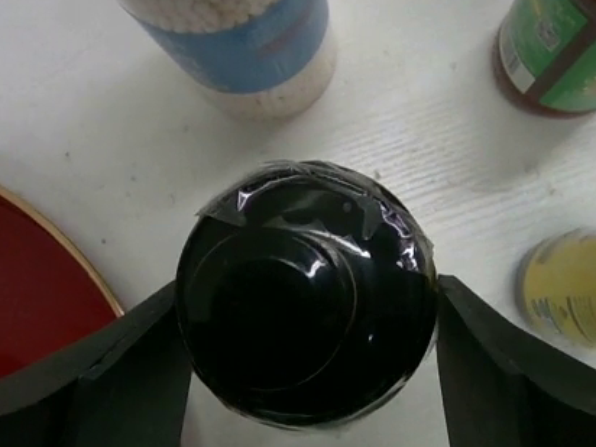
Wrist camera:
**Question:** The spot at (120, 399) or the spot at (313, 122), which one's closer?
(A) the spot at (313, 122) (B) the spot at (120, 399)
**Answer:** B

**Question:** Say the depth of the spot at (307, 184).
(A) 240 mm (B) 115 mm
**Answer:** B

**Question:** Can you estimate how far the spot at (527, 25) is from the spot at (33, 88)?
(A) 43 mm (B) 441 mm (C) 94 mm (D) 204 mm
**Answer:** D

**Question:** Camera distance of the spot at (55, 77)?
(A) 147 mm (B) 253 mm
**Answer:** B

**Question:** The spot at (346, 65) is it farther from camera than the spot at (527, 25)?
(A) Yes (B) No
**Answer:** A

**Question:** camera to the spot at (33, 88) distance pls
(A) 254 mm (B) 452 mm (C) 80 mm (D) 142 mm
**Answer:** A

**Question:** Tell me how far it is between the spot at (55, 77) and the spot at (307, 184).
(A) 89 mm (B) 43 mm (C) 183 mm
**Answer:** C

